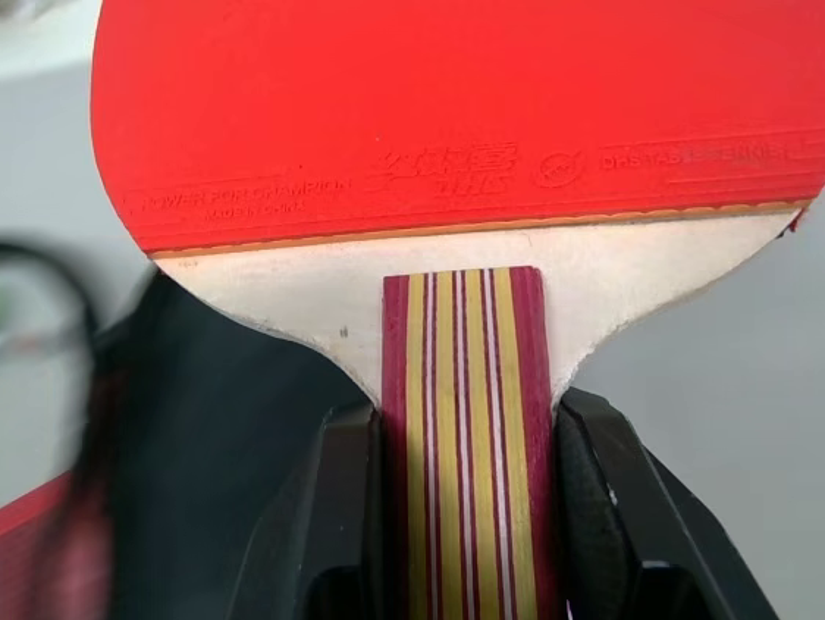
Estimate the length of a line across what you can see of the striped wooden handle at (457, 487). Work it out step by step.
Actual span: about 2.0 cm
Opposite edges: (400, 491), (549, 482)
Span in pixels = sqrt((549 - 400)^2 + (491 - 482)^2) = 149 px
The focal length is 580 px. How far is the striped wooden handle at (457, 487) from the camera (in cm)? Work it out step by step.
Distance from the camera = focal length * actual span / span in pixels = 580 * 2.0 / 149 = 7.8 cm
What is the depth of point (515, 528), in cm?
7.6
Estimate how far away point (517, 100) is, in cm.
10.5
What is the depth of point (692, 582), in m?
0.059
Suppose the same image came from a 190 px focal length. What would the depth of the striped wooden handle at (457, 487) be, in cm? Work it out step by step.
Distance from the camera = focal length * actual span / span in pixels = 190 * 2.0 / 149 = 2.6 cm
